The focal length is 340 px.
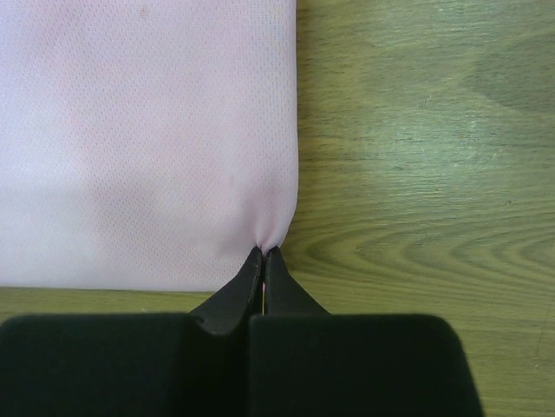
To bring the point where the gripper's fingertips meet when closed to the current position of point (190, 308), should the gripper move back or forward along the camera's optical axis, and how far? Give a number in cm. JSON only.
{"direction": "forward", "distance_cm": 2.2}

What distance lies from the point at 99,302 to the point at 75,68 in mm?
117

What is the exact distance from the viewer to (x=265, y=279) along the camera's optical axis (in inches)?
4.27

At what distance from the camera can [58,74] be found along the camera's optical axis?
120 millimetres

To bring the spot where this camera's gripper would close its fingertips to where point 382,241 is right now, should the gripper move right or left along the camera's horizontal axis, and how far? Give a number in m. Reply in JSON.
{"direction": "right", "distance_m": 0.049}

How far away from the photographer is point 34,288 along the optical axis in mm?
179

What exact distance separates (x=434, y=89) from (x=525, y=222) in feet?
0.214

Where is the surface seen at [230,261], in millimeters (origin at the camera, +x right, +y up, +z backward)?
(-22, -23, -150)

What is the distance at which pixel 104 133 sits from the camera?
12.8cm

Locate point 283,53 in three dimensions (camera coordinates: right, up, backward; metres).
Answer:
(0.001, 0.051, -0.111)

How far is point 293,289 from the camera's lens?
0.097m

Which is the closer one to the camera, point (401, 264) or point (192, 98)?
point (192, 98)

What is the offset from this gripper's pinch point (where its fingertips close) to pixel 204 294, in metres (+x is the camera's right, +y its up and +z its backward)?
(-0.031, -0.021, -0.017)

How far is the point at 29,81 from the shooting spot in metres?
0.122

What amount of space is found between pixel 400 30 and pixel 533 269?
11.1 cm

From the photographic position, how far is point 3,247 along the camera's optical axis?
0.152 m

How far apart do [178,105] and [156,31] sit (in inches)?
0.95

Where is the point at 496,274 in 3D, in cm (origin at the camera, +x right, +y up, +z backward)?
(9.2, -2.7, -14.3)

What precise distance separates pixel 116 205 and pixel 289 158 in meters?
0.074

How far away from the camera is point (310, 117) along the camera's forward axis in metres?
0.123

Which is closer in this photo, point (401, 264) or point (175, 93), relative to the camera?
point (175, 93)

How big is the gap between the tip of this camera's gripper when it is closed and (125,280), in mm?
68

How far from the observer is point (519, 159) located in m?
0.121

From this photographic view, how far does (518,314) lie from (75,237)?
7.87 inches

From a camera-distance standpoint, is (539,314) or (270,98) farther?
(539,314)
